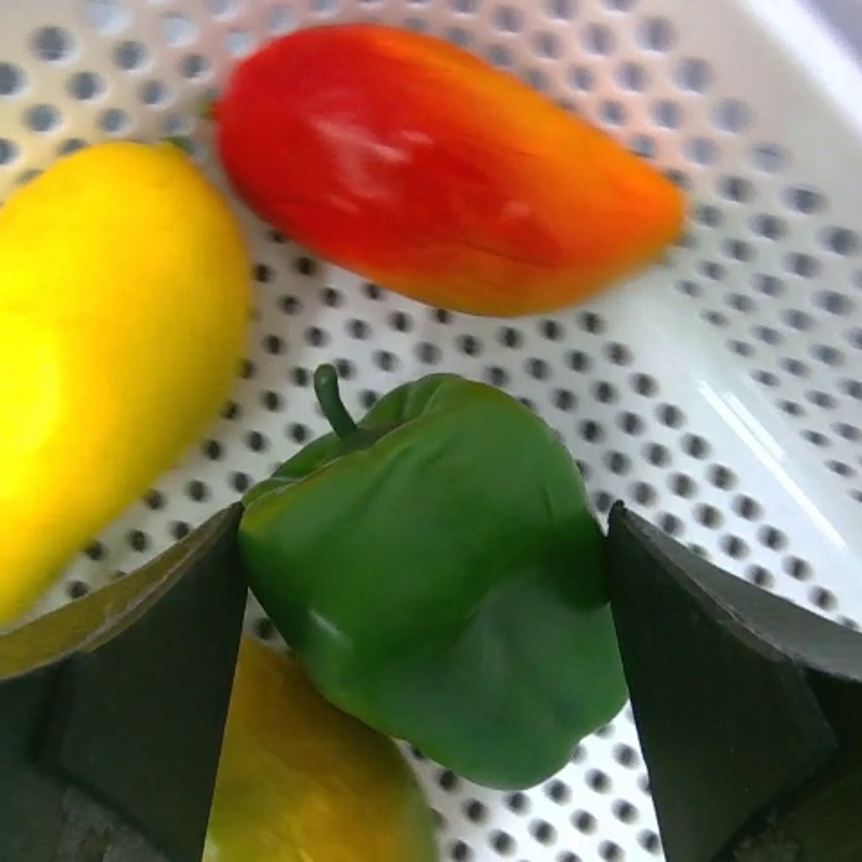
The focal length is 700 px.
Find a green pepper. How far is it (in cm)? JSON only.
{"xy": [421, 548], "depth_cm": 12.5}
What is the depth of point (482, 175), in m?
0.152
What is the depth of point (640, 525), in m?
0.134
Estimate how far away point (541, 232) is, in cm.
15.7
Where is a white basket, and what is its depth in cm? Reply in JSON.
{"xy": [792, 394], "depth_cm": 19.2}
